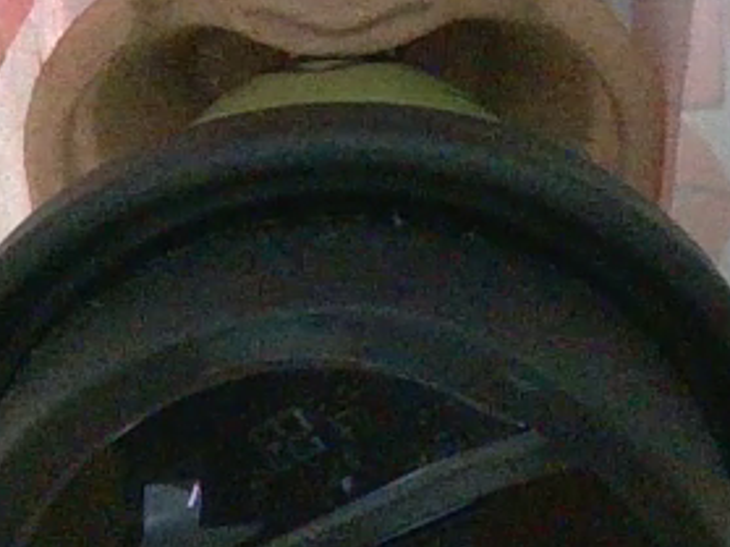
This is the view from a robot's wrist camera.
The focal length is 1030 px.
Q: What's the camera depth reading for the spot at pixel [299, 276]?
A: about 0.078 m
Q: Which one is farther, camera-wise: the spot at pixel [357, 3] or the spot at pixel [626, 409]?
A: the spot at pixel [357, 3]
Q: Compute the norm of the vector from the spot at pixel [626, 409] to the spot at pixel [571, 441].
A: about 0.005 m
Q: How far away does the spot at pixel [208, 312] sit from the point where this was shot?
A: about 0.075 m
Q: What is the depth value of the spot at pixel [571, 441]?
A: about 0.076 m
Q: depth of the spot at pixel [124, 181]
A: about 0.085 m
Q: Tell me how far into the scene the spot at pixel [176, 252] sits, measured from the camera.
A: about 0.086 m
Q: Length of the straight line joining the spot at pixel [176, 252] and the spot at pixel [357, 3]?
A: about 0.081 m
